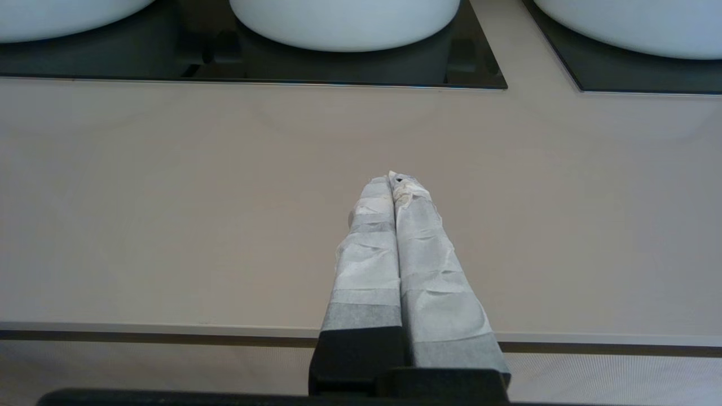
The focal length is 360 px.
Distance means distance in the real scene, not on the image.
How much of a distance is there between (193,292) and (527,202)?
24.9 centimetres

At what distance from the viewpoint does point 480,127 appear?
0.34 metres

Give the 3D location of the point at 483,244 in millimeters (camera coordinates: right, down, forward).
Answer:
(85, 28, 257)

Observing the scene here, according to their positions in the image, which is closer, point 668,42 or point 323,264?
point 323,264

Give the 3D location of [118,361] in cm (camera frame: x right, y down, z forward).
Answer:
(-14.6, 9.3, 21.3)

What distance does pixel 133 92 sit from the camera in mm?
366

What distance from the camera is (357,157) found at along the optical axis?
1.015 ft

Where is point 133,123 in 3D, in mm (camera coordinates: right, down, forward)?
(-214, -75, 335)

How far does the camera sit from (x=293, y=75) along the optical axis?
387 mm

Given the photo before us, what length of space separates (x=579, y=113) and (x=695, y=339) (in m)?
0.22

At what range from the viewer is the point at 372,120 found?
1.115 ft

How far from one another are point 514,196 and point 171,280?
256 millimetres

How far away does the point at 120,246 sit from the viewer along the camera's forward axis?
25.2 centimetres

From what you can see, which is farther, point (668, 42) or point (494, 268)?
point (668, 42)

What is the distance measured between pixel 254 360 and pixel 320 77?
0.28 metres

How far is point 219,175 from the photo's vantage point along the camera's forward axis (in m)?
0.29

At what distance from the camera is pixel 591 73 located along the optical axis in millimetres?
395

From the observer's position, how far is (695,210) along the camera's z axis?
27.9 centimetres

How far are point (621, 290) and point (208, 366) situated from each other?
10.47 inches

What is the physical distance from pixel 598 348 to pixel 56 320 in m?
0.33

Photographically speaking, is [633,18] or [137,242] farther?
[633,18]
